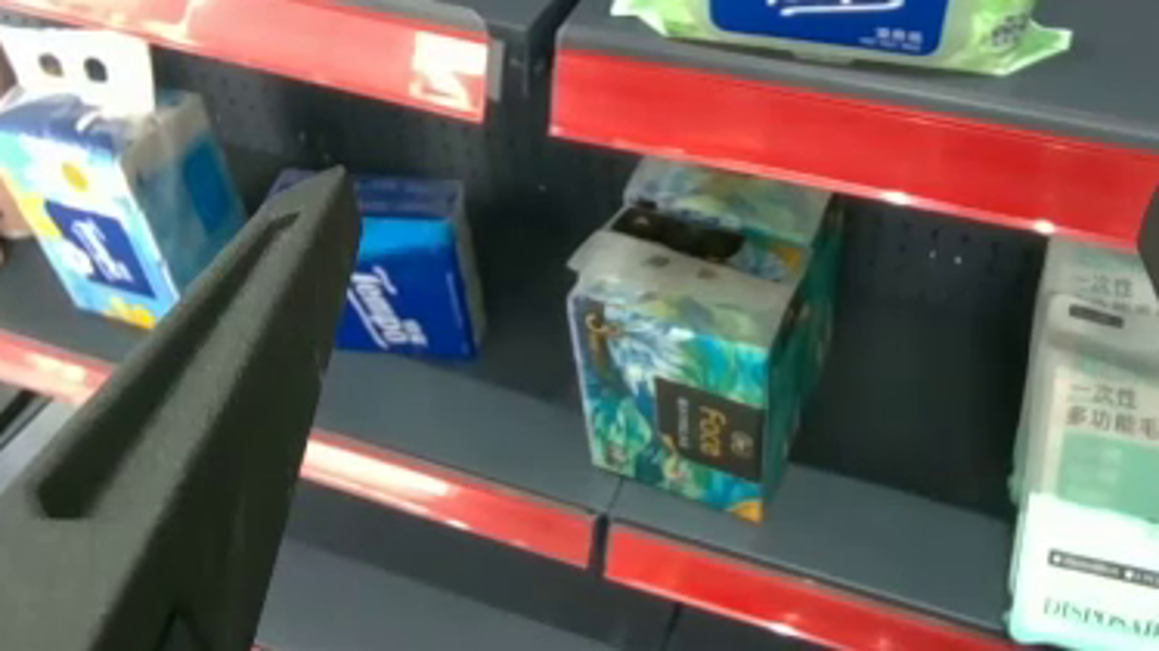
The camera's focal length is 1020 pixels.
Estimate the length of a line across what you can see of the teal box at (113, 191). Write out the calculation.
Actual size ≈ 15.0 cm
Opposite edges: (38, 234), (210, 136)
Apparent size = sqrt((210 - 38)^2 + (234 - 136)^2) = 198 px
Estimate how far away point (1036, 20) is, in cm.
44.4
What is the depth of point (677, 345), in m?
0.59
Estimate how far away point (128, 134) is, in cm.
68.8
